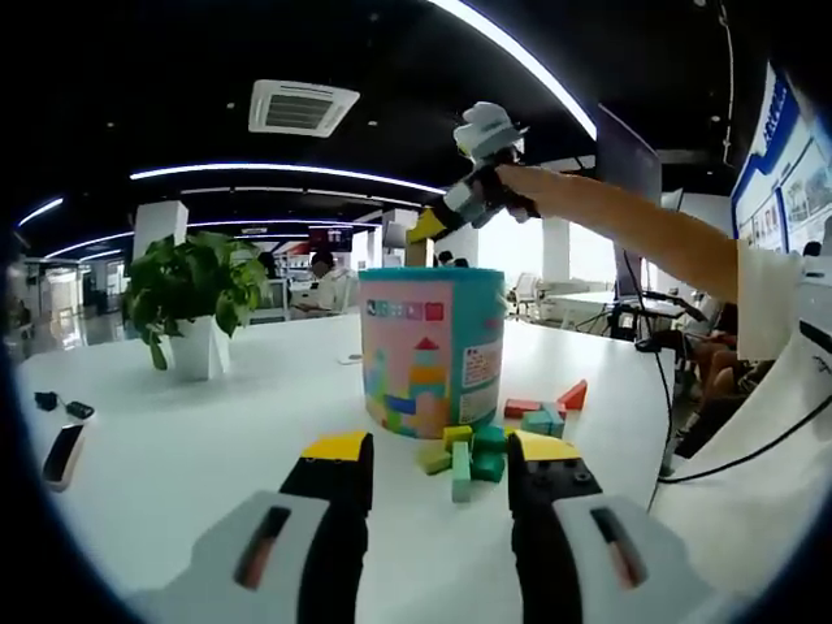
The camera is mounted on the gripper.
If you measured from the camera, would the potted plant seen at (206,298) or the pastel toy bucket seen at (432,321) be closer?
The closer one is the pastel toy bucket.
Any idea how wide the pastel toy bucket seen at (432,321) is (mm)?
Somewhere near 171 millimeters.
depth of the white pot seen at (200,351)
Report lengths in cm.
It's 39.2 centimeters away.
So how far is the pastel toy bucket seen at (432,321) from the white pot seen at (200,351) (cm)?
Straight line: 47.1 centimeters.
